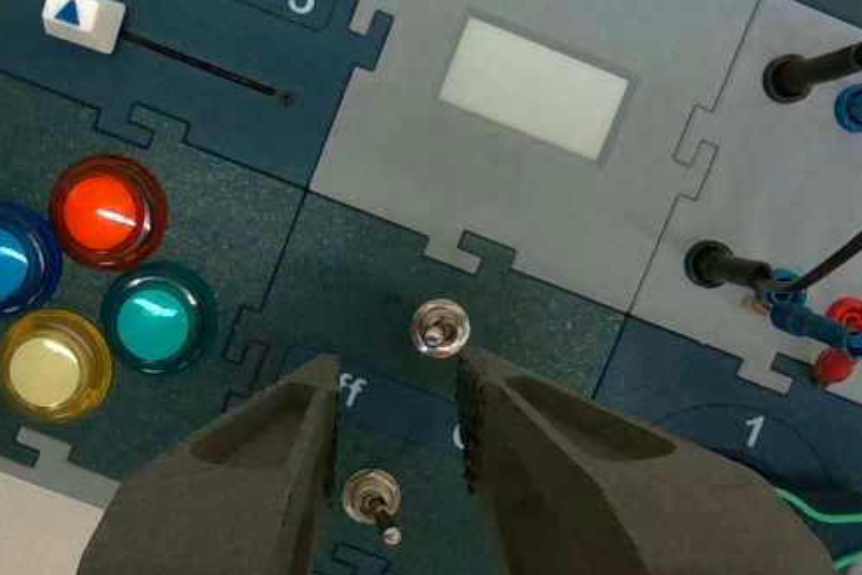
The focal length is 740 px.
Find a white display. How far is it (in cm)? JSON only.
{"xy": [536, 87], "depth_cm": 21.0}
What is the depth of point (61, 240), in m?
0.21
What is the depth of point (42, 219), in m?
0.21
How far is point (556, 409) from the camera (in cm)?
10.8
